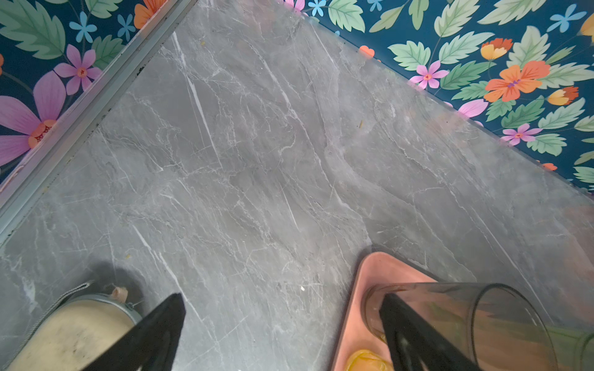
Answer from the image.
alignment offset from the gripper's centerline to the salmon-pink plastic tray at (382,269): right 5.2 inches and down 5.4 inches
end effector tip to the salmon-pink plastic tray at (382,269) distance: 9.4 inches
